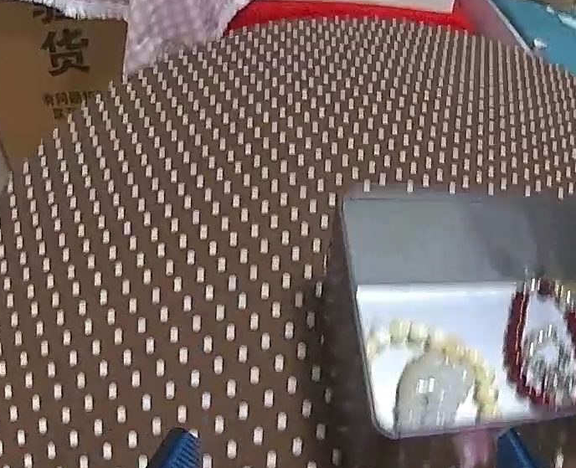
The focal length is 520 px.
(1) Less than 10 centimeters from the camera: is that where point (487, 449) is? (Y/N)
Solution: N
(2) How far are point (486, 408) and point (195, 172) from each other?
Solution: approximately 20.3 centimeters
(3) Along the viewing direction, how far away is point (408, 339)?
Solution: approximately 22.3 centimeters
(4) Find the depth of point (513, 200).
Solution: approximately 20.1 centimeters
